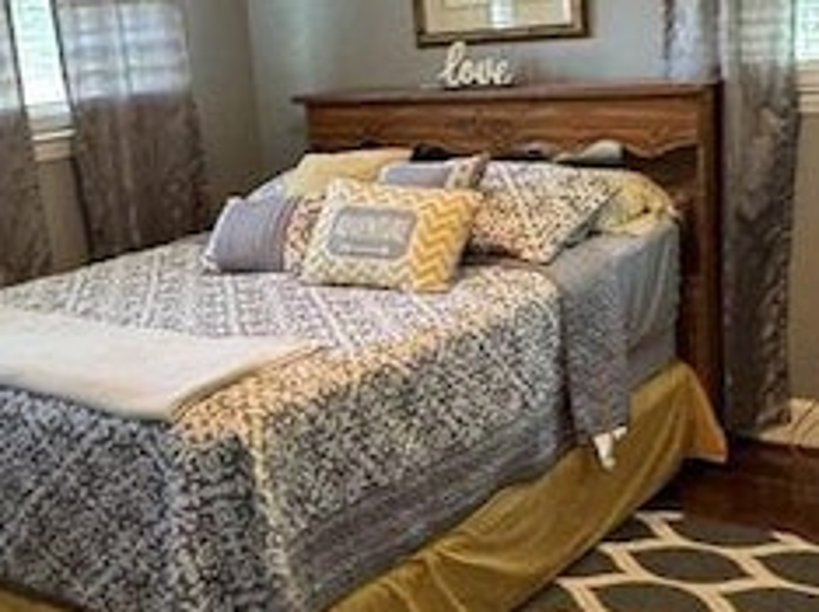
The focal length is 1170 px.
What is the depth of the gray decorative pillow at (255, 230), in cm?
355.9
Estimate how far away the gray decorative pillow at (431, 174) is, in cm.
365.6
